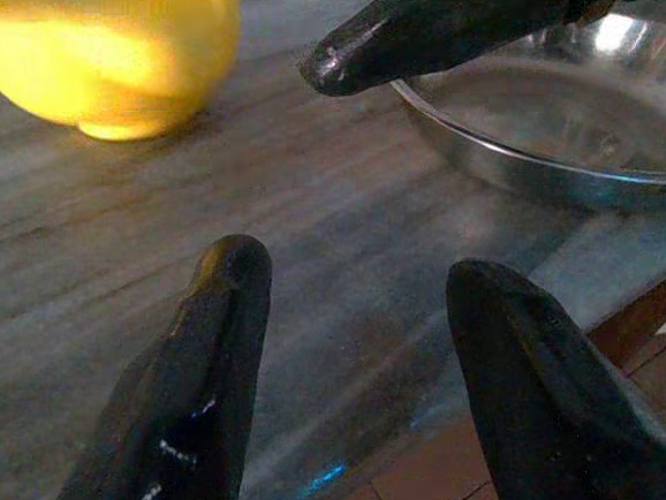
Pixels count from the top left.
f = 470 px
The spot at [363, 340] is at a depth of 119 mm.
The distance separating the spot at [104, 270] and the spot at [363, 340] is roughly 76 mm.
The image puts the spot at [69, 135] at a depth of 177 mm.
From the lens, the spot at [512, 441] is about 72 mm away.
The segment joining the spot at [69, 135] and the spot at [299, 434] has a length of 147 mm.
The camera's distance to the spot at [299, 434] comes out to 103 mm.
distance from the spot at [92, 46] to the spot at [591, 199] is roughly 159 mm
